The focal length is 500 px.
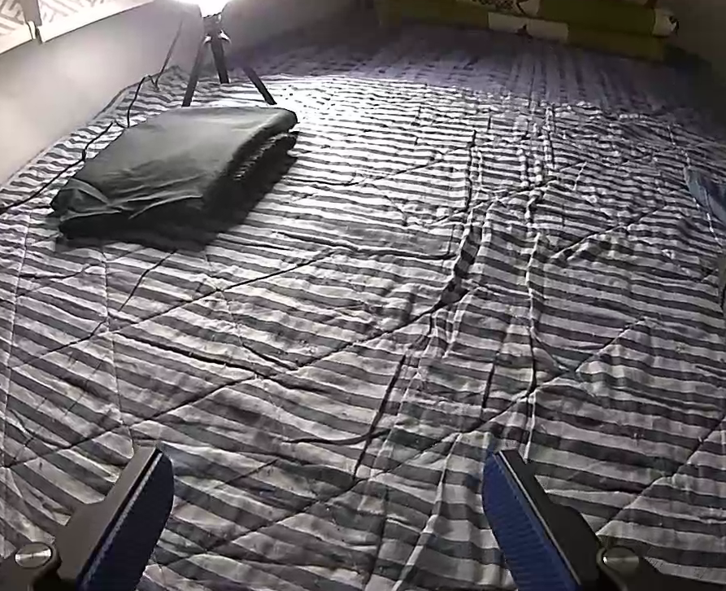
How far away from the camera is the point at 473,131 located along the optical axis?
0.673 m

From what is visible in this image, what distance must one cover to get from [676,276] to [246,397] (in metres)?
0.408

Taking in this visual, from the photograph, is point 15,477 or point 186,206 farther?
point 186,206

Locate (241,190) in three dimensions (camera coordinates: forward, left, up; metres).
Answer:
(0.562, 0.140, 0.122)

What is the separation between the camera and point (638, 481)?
0.902ft

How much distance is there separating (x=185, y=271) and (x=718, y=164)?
78.1 cm

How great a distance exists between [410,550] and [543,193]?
1.383 ft

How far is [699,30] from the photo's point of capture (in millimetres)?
1292

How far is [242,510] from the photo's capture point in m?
0.276

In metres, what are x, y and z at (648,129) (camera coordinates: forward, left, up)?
(0.720, -0.489, 0.284)

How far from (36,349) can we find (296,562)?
30.6 centimetres

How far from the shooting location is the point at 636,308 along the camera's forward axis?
39.3 cm

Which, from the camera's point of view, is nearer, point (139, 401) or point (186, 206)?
point (139, 401)

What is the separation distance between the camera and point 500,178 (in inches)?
22.14

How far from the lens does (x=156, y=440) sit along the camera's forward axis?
314mm

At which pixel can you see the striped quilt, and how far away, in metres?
[364, 328], 0.389 metres

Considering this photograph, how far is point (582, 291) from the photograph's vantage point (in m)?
0.412

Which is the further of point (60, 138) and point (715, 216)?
point (60, 138)
